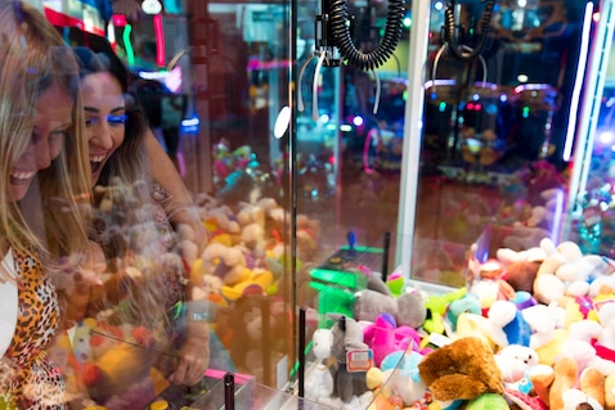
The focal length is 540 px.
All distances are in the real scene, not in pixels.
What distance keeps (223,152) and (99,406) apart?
109cm

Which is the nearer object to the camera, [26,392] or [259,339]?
[26,392]

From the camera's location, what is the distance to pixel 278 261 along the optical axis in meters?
1.74

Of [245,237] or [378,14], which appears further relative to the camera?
[378,14]

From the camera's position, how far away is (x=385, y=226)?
2869mm

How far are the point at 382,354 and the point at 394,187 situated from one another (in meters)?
1.40

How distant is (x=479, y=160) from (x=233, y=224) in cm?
174

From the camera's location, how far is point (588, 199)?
2529 millimetres

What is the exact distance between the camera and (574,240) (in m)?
2.49

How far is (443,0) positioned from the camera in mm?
2278

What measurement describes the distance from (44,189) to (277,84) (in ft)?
4.90

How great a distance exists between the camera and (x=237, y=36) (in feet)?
6.79

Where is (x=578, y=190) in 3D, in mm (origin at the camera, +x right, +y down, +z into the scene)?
(1251, -64, 2569)

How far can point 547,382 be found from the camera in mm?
1497

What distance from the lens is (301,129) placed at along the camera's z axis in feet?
11.3

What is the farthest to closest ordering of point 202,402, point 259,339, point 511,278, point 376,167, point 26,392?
point 376,167, point 511,278, point 259,339, point 202,402, point 26,392

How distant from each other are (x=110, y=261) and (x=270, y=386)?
716 mm

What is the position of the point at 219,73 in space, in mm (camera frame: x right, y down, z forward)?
(-284, -422, 1754)

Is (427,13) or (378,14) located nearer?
(427,13)

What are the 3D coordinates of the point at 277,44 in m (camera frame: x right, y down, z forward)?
(-0.13, -0.69, 2.37)

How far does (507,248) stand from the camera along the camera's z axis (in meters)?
2.33

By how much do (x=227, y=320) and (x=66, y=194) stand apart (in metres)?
0.75

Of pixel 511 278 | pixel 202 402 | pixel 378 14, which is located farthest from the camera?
pixel 378 14
